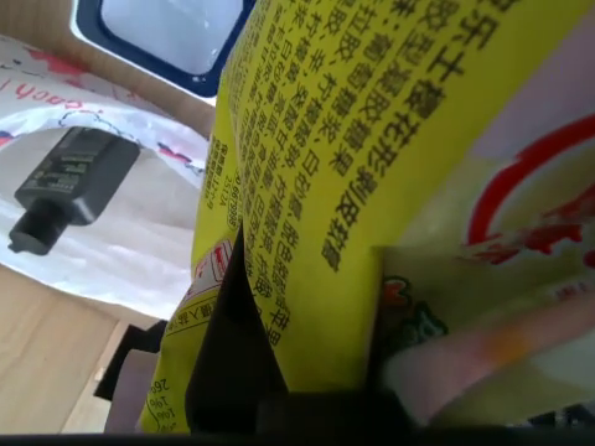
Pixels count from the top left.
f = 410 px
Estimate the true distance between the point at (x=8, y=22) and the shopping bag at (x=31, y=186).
around 13.1 cm
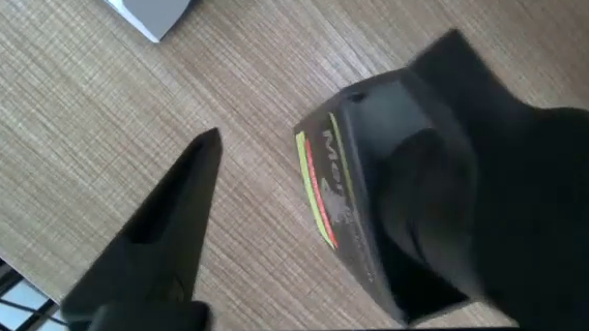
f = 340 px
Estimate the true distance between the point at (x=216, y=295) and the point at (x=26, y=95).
around 13.3 cm
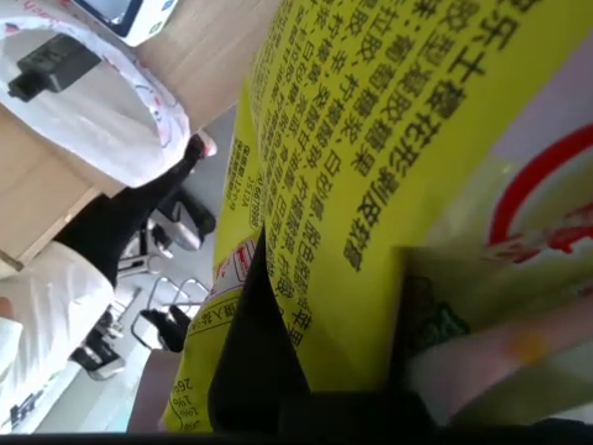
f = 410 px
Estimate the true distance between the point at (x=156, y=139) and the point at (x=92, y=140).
around 10.2 cm
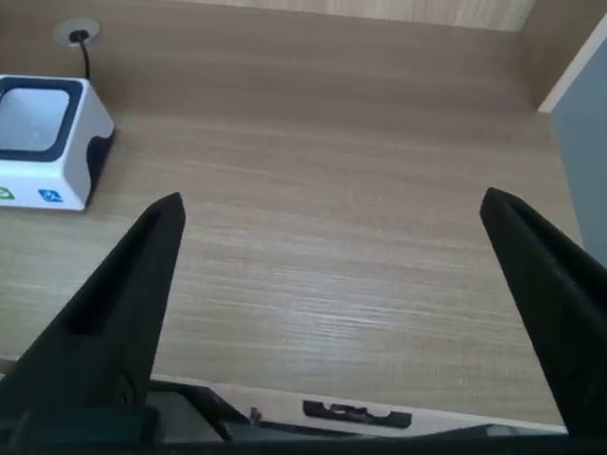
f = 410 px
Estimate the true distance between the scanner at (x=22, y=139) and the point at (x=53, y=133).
around 2.7 cm
